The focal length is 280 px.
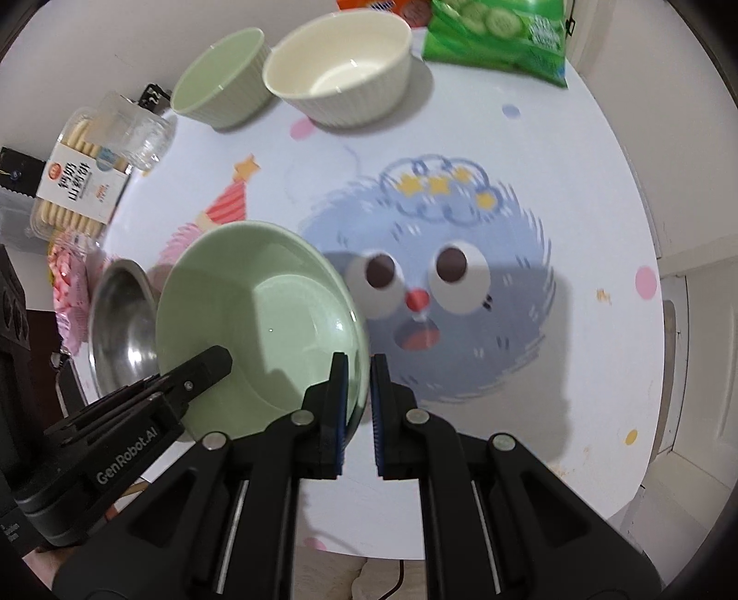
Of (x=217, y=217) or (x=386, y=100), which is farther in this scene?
(x=217, y=217)

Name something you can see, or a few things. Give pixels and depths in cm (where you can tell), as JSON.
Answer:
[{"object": "round table", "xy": [576, 221], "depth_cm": 14.6}, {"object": "pink snack pack", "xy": [66, 286]}]

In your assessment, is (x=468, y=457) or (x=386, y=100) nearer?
(x=468, y=457)

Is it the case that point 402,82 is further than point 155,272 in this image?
No

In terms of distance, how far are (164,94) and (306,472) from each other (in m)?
1.201

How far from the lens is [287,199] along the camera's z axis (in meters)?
0.210

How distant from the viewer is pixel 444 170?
17.6cm

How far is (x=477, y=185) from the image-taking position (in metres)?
0.169

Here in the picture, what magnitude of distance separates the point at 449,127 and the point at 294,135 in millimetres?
129

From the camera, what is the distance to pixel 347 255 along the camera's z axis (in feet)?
0.626

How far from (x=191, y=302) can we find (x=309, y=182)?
0.125 meters

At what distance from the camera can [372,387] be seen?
0.317 feet

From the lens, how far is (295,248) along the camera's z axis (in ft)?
0.407

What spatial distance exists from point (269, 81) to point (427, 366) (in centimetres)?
22.9

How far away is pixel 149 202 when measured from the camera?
27.5cm

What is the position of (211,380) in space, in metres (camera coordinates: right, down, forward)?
(-0.080, 0.049, 0.135)

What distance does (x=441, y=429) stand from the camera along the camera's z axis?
0.230 ft

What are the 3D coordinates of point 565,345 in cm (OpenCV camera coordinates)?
(13.3, 3.5, 14.4)
